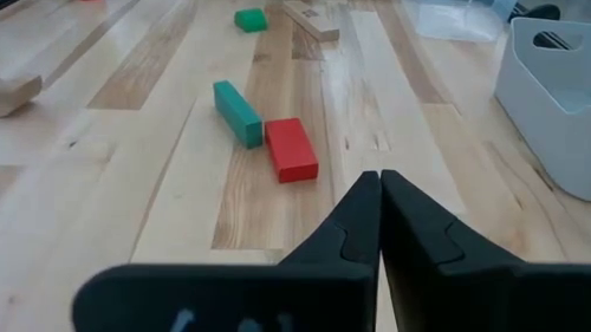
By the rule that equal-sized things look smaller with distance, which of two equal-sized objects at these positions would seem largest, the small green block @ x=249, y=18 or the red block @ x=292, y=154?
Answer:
The red block
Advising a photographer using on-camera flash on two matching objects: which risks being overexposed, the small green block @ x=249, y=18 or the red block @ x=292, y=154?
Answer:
The red block
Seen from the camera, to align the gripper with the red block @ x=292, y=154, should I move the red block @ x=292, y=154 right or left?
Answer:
Right
